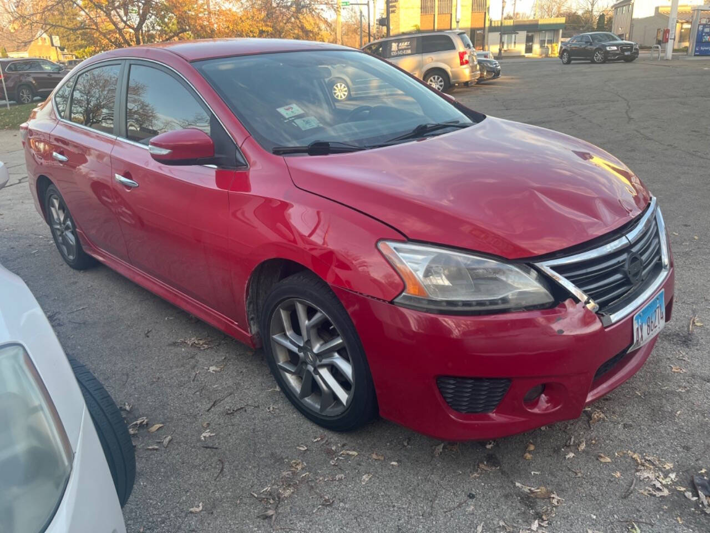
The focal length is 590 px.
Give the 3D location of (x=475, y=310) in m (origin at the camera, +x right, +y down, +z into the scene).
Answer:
(0.42, 0.16, 2.09)

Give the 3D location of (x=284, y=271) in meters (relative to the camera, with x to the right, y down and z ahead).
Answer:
(-0.32, 0.02, 2.72)

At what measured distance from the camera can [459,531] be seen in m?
2.12

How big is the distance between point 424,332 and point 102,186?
260 centimetres

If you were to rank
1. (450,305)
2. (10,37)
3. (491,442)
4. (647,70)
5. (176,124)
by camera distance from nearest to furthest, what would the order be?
(450,305)
(491,442)
(176,124)
(647,70)
(10,37)

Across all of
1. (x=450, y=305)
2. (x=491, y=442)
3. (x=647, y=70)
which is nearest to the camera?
(x=450, y=305)

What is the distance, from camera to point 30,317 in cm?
155

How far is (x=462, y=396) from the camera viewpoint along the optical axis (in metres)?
2.20

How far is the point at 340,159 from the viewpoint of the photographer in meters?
2.67

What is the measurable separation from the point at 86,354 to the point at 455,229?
2.52 metres

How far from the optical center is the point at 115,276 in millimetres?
4809

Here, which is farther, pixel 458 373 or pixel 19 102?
pixel 19 102

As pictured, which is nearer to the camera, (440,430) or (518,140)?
(440,430)

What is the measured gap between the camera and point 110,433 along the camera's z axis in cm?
201

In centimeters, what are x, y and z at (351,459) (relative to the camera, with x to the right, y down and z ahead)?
(-1, 83, 253)

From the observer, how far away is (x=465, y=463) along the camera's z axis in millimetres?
2467

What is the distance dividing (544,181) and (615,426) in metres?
1.13

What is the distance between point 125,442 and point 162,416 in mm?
894

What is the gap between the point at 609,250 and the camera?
227 cm

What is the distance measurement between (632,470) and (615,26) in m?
70.0

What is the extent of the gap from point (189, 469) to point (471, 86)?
1952 centimetres

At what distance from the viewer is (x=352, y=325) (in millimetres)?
2332

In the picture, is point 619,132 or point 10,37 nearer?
point 619,132
